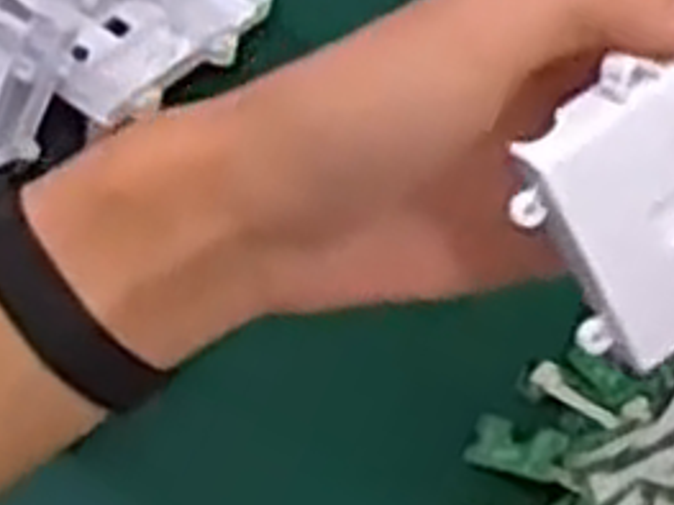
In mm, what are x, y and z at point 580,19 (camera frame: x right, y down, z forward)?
(48, -46, 374)

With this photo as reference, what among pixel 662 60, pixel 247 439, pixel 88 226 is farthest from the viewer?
pixel 247 439

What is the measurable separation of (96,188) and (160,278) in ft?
0.08

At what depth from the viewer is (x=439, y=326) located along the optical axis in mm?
692

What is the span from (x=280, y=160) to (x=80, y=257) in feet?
0.19

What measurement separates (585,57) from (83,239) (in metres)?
0.12

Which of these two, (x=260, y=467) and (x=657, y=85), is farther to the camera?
(x=260, y=467)

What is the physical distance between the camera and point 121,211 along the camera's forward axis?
1.352ft

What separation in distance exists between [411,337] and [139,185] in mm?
294

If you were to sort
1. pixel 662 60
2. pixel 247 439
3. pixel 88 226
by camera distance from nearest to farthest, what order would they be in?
pixel 662 60 → pixel 88 226 → pixel 247 439

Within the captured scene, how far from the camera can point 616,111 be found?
37.7 centimetres

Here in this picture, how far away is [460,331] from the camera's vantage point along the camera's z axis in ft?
2.27

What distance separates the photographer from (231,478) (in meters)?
0.68

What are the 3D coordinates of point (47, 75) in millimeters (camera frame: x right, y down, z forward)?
(-93, -57, 603)

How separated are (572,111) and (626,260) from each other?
3.6 cm

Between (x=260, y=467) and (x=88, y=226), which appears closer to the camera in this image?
(x=88, y=226)

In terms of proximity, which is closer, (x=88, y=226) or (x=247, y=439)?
(x=88, y=226)

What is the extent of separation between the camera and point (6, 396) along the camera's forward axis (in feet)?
1.43

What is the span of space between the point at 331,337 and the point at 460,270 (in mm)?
266

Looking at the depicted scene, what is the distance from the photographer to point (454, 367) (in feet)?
2.27

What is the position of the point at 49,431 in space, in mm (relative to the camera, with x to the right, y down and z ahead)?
(-67, 42, 441)

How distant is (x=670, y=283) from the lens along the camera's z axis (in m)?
0.40

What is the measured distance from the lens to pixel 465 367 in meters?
0.69
